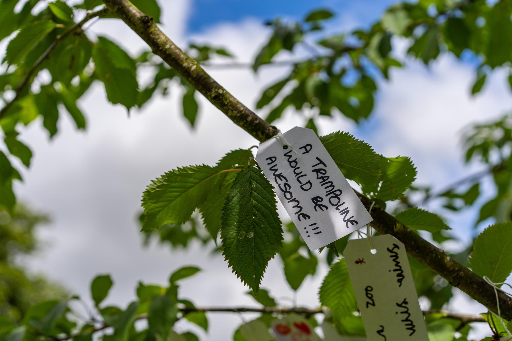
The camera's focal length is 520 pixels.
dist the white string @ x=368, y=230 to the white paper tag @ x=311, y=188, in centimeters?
about 7.1cm
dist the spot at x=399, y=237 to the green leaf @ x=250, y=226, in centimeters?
about 12.6cm
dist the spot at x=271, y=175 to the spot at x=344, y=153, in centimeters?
about 6.1cm
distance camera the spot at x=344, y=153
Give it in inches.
about 16.6in
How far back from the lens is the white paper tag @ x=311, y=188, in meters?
about 0.410m
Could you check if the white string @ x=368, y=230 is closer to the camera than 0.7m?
yes
